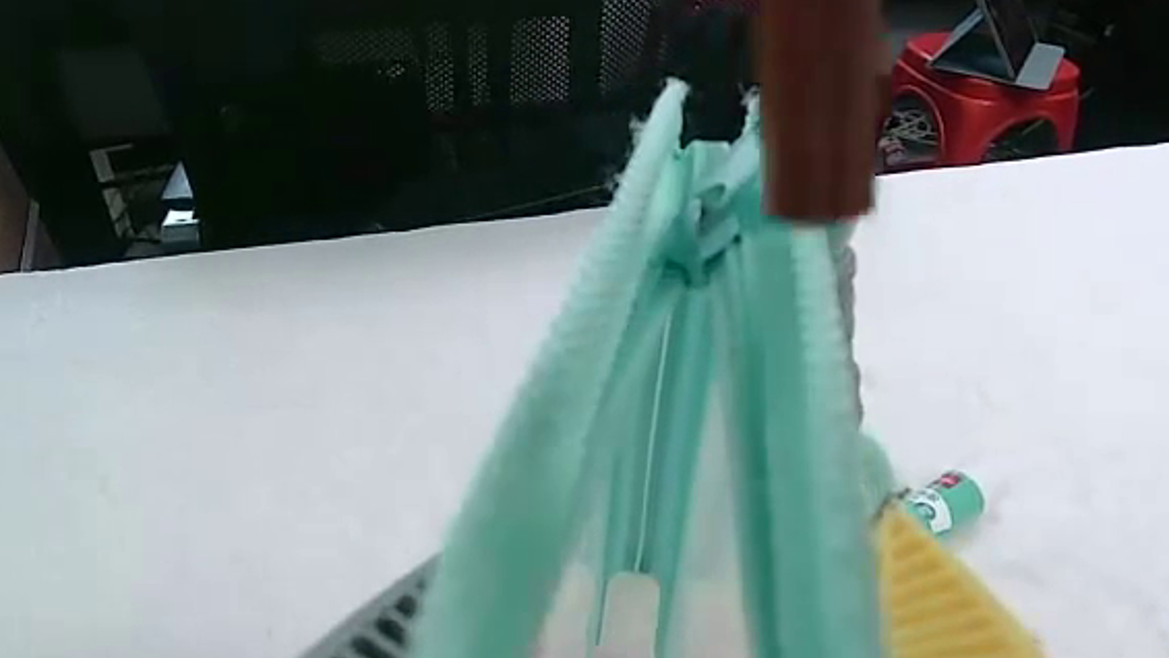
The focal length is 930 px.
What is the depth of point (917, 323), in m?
0.464
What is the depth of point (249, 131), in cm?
65.5
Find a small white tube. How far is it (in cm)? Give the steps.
Position in the image: (938, 505)
Edge pixels: (933, 480), (957, 528)
Size in pixels = sqrt((957 - 933)^2 + (528 - 480)^2) = 54 px
Real size ≈ 2.1 cm
Distance = focal length * real size / size in pixels = 930 * 2.1 / 54 = 36.2 cm
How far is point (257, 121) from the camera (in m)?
0.649
